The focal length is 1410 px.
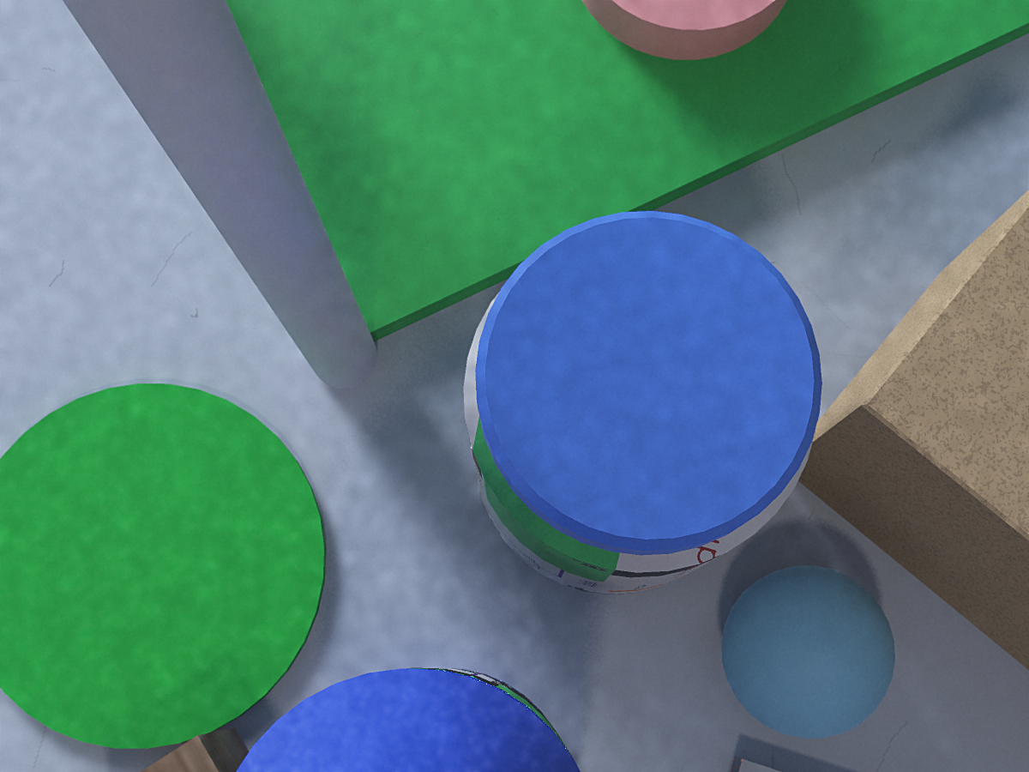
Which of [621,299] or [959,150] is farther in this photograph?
[959,150]

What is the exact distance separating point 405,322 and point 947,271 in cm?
14.6

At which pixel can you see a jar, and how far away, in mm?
[640, 401], 275 mm

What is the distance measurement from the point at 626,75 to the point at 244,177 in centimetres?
19.4

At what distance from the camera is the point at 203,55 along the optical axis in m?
0.18

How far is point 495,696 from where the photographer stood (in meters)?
0.23

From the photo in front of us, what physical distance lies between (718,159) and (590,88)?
41mm

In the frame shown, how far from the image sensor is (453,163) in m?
0.39

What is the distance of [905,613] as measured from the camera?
14.90 inches

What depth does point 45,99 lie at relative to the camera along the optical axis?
0.41m

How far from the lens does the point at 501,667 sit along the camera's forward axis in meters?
0.38

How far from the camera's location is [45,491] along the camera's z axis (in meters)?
0.38

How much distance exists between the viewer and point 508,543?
36.8 cm

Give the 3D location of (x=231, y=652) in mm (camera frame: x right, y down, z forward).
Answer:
(-75, 70, 373)

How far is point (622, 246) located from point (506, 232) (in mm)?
111

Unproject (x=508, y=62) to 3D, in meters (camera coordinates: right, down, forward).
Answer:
(-0.002, -0.091, 0.398)

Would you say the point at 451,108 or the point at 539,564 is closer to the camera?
the point at 539,564
